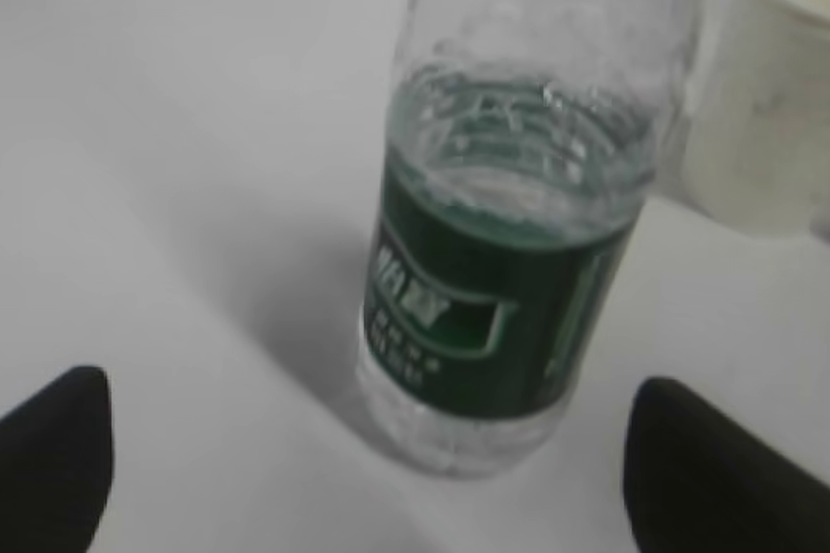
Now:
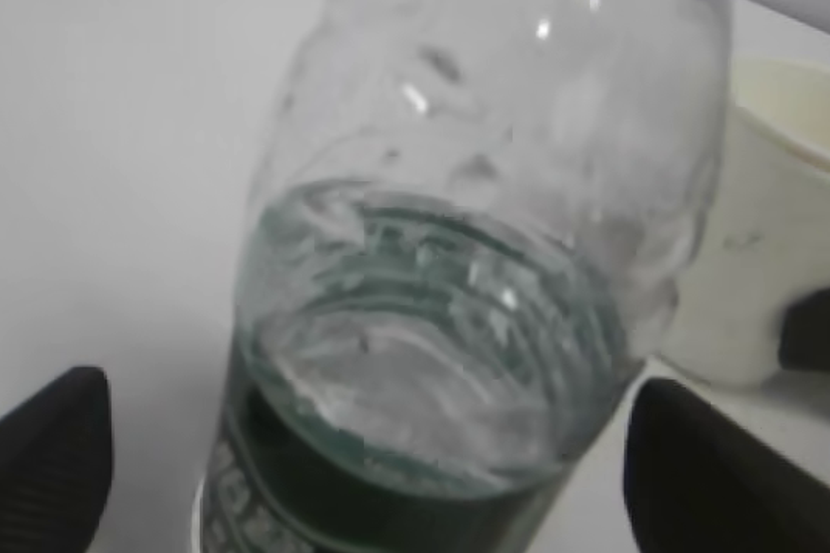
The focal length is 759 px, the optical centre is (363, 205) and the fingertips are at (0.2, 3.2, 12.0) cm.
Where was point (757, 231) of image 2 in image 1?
[777, 94]
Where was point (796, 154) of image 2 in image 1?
[800, 18]
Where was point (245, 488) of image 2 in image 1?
[401, 273]
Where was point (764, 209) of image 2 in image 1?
[779, 73]
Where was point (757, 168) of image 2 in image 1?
[769, 35]
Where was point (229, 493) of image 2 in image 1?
[389, 283]
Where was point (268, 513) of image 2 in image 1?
[418, 283]
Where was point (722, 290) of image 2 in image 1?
[754, 150]
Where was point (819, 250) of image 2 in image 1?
out of view
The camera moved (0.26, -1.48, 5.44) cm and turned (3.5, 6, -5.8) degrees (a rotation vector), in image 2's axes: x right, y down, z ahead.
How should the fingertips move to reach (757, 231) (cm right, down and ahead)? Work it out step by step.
Match in image 1: (777, 94)
Lens distortion: small
Corrected for the turn = (777, 94) rotated by (-3.5, -6, 5.8) degrees = (684, 181)
Parallax in x = 684 − 757 = -73 px
Pixels from centre = 684 − 363 = 321 px
Depth = (focal length × move right − pixels from centre × move ahead) ÷ parallax = (759 × 0.26 − 321 × 5.44) ÷ (-73) = (197.34 − 1746.24) ÷ (-73) = -1548.9 ÷ (-73) = 21.2 cm
Right of the camera = (x − centre x) × depth ÷ focal length = (757 − 363) × 21.2 ÷ 759 = 11.0 cm
Down from the camera = (y − centre y) × depth ÷ focal length = (231 − 205) × 21.2 ÷ 759 = 0.7 cm
From the fingertips = (right, down, depth) − fingertips = (11.0, 0.7, 21.2) − (0.2, 3.2, 12.0) = (10.8, -2.5, 9.2) cm
Would the fingertips close on that exact spot? no
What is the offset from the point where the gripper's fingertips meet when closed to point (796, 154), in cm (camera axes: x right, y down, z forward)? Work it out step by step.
Match in image 1: (800, 18)
Lens distortion: small
Corrected for the turn = (800, 18) rotated by (-3.5, -6, 5.8) degrees = (709, 113)
Parallax in x = 709 − 796 = -87 px
Pixels from centre = 709 − 363 = 346 px
Depth = (focal length × move right − pixels from centre × move ahead) ÷ parallax = (759 × 0.26 − 346 × 5.44) ÷ (-87) = (197.34 − 1882.24) ÷ (-87) = -1684.9 ÷ (-87) = 19.4 cm
Right of the camera = (x − centre x) × depth ÷ focal length = (796 − 363) × 19.4 ÷ 759 = 11.1 cm
Down from the camera = (y − centre y) × depth ÷ focal length = (154 − 205) × 19.4 ÷ 759 = -1.3 cm
From the fingertips = (right, down, depth) − fingertips = (11.1, -1.3, 19.4) − (0.2, 3.2, 12.0) = (10.9, -4.5, 7.4) cm
Would the fingertips close on that exact spot? no
